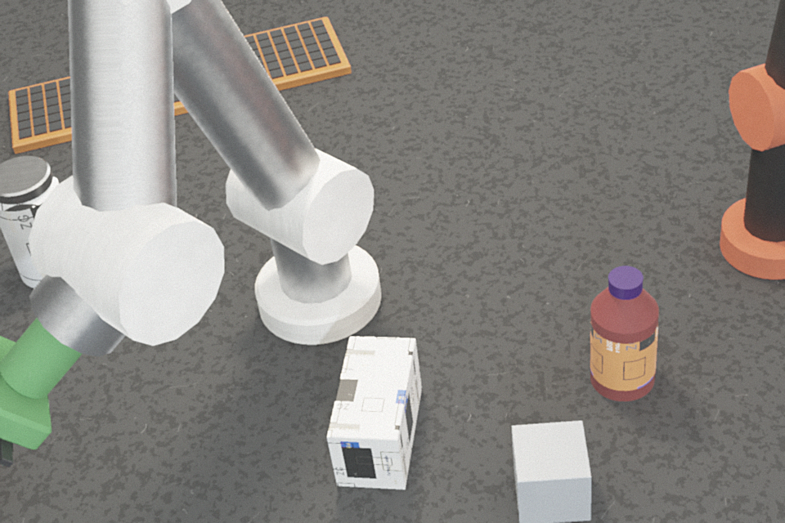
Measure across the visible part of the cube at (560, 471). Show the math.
Actual size ~ 6.1 cm
Endpoints: (515, 475), (589, 470)
Size in pixels = sqrt((589 - 515)**2 + (475 - 470)**2) = 74 px
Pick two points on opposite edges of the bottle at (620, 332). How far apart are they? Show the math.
Actual size ~ 5.8 cm
Endpoints: (590, 331), (656, 335)
Size in pixels = sqrt((656 - 590)**2 + (335 - 331)**2) = 66 px
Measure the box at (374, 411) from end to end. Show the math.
Actual size ~ 13.7 cm
Endpoints: (362, 486), (386, 337)
Size in pixels = sqrt((386 - 362)**2 + (486 - 337)**2) = 151 px
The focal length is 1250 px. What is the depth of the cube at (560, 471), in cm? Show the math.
Depth = focal length * actual size / size in pixels = 1250 * 6.1 / 74 = 103.0 cm
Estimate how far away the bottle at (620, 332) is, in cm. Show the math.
Depth = focal length * actual size / size in pixels = 1250 * 5.8 / 66 = 109.8 cm
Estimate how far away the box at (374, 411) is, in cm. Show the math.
Depth = focal length * actual size / size in pixels = 1250 * 13.7 / 151 = 113.4 cm
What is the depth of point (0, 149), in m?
1.567
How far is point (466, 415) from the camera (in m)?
1.170
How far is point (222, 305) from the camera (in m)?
1.315
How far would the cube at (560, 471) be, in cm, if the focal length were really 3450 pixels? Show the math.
Depth = focal length * actual size / size in pixels = 3450 * 6.1 / 74 = 284.4 cm
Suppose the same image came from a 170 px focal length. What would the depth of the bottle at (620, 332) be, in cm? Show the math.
Depth = focal length * actual size / size in pixels = 170 * 5.8 / 66 = 14.9 cm
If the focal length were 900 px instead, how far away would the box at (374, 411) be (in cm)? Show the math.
Depth = focal length * actual size / size in pixels = 900 * 13.7 / 151 = 81.7 cm
